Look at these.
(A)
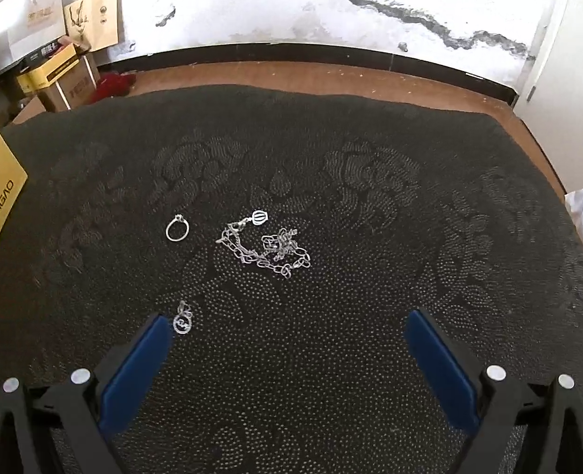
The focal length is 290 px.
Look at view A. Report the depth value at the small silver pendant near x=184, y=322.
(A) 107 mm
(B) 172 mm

(B) 172 mm

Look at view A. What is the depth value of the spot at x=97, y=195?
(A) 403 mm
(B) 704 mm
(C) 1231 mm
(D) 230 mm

(D) 230 mm

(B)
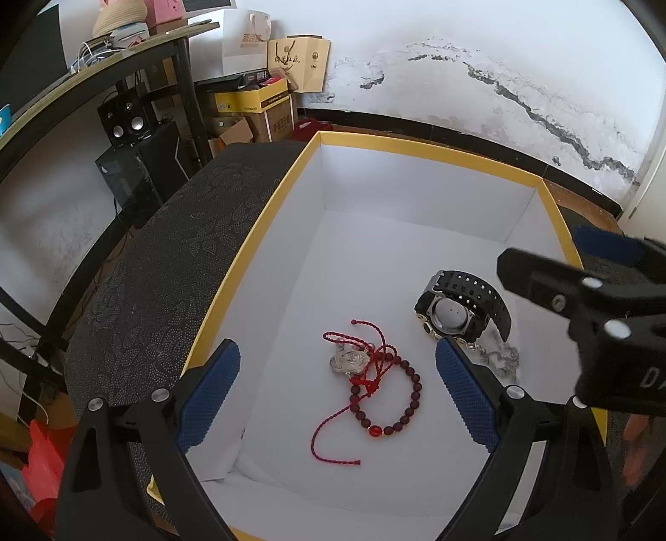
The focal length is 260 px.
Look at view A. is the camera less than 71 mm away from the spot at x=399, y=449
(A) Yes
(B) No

(B) No

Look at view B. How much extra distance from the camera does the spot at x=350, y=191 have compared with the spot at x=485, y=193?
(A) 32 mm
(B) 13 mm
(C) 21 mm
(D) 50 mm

(D) 50 mm

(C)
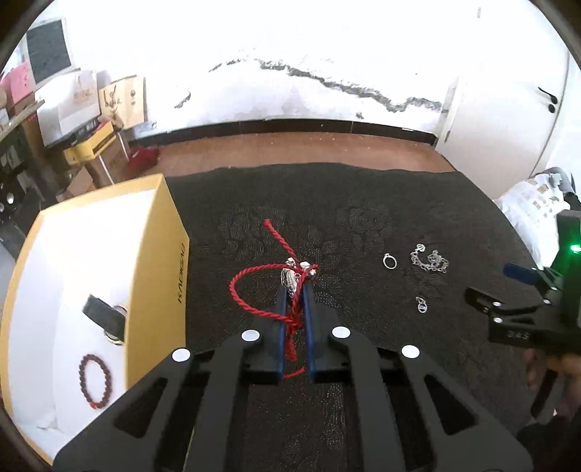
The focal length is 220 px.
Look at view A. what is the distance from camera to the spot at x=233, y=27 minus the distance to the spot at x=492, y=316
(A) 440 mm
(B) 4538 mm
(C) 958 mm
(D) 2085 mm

(C) 958 mm

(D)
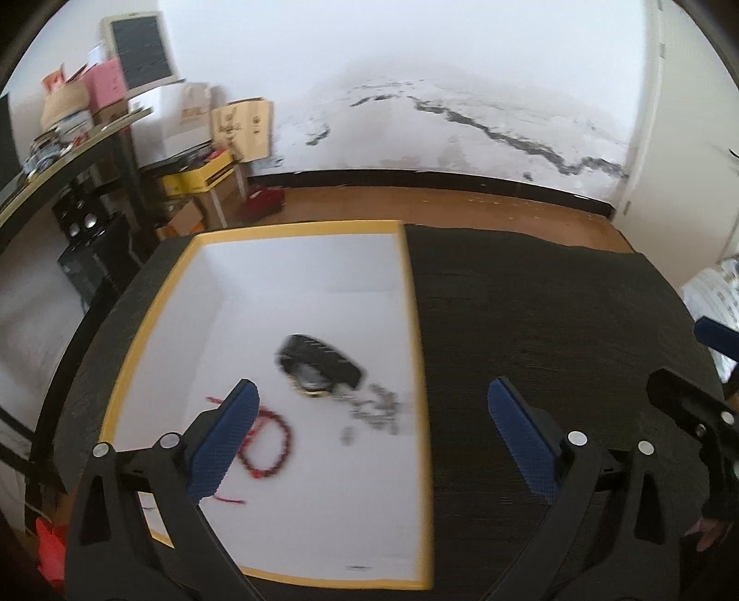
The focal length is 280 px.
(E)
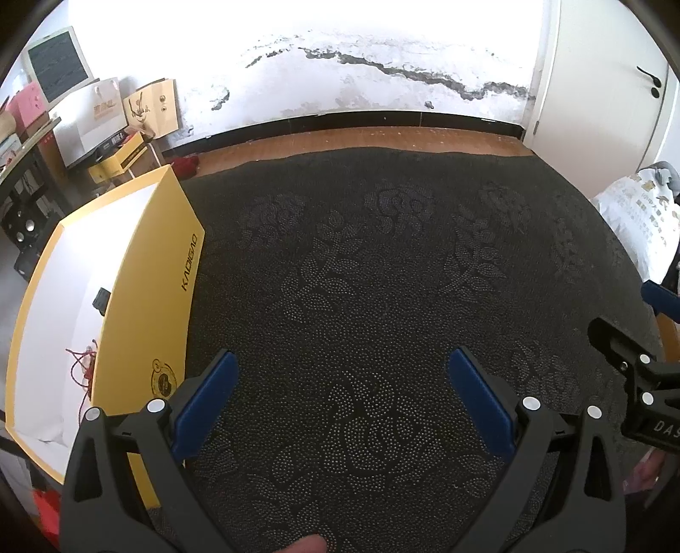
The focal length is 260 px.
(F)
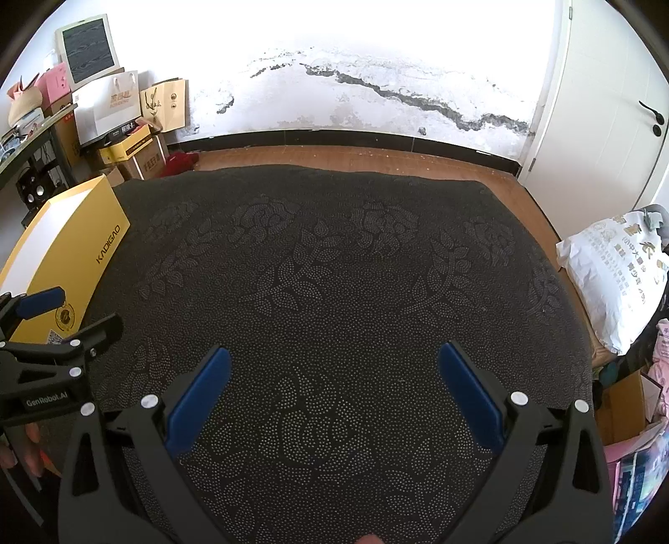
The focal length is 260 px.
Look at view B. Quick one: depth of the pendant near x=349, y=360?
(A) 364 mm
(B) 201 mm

(B) 201 mm

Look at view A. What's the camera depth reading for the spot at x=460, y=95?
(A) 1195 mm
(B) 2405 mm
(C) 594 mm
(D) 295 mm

(A) 1195 mm

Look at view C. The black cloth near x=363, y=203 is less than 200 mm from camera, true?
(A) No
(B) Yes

(A) No

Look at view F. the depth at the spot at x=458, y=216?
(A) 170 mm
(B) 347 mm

(B) 347 mm

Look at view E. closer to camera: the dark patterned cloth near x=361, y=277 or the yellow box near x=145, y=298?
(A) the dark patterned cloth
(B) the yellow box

(B) the yellow box

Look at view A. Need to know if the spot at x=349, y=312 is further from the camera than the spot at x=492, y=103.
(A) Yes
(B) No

(B) No

